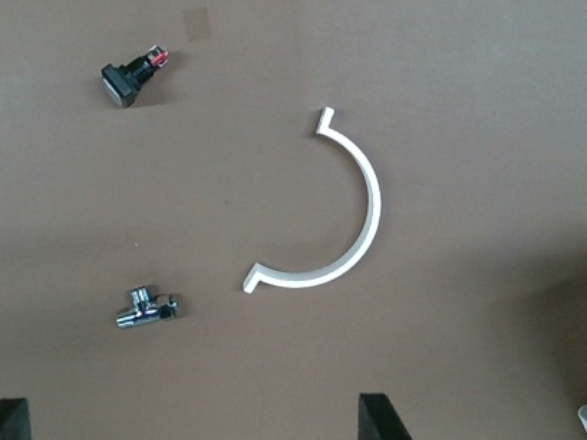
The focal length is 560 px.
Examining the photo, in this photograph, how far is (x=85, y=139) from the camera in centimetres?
52.5

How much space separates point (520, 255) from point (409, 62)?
0.726ft

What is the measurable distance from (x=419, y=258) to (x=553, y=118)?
0.609 feet

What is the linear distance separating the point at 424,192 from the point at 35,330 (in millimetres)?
417

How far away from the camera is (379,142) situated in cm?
55.0

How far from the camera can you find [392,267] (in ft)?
1.87

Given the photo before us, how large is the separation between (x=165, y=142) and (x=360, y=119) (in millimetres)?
191

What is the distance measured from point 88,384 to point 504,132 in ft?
1.60

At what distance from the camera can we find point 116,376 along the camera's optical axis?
0.56 meters

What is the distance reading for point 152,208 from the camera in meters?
0.54

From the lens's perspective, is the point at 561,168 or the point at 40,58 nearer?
the point at 40,58

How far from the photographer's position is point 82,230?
0.54 m

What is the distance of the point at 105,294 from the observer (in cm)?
55.0

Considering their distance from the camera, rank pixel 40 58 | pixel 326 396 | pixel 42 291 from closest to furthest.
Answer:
pixel 40 58 < pixel 42 291 < pixel 326 396

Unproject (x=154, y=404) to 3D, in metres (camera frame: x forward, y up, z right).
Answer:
(0.573, -0.192, -0.145)

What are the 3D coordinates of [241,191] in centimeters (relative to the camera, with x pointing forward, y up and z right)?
(54.5, 2.9, -5.1)

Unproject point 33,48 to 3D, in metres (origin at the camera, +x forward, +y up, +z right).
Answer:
(0.507, 0.167, -0.251)

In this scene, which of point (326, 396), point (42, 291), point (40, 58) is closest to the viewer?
point (40, 58)

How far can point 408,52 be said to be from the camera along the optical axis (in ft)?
1.77

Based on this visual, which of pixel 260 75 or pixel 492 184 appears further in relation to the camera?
pixel 492 184

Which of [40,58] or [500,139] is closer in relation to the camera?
[40,58]

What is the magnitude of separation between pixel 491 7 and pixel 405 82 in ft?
0.35

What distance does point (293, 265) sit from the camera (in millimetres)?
561
